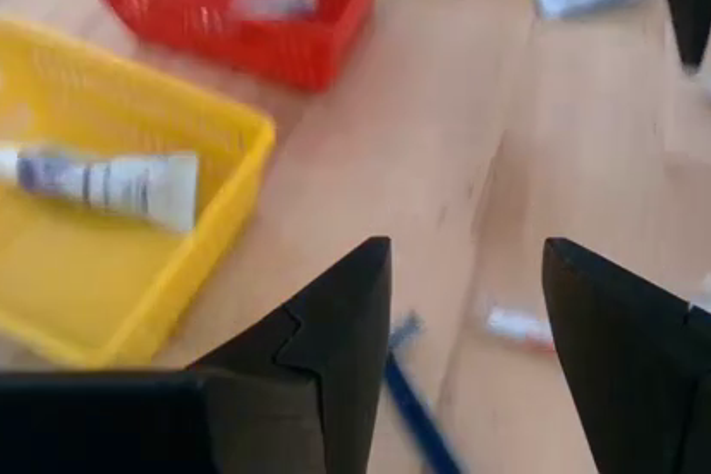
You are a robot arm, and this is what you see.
Would pushing the toothpaste tube located at <131, 184> toward the gripper mean moving it leftward in the camera's view?

no

Poking the toothpaste tube located at <131, 184> so it moves toward the image's vertical centre line: right or left side?

left

